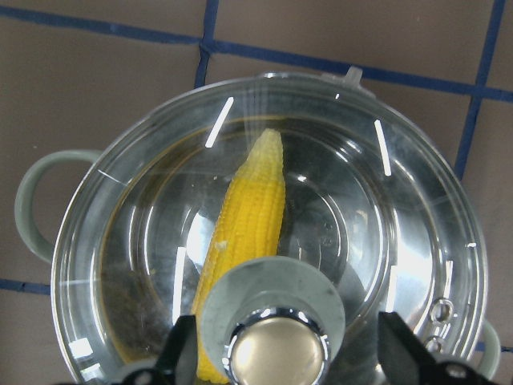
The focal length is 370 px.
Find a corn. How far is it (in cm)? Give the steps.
Pixel: (248, 226)
Edge pixels: (217, 221), (278, 240)
Apparent span = sqrt((278 - 217)^2 + (240 - 221)^2) = 64 px
Actual span ≈ 4.4 cm
Distance = focal length * actual span / apparent span = 370 * 4.4 / 64 = 25.4 cm
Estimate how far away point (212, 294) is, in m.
0.17
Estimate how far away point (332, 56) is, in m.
0.32
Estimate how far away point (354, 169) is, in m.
0.27
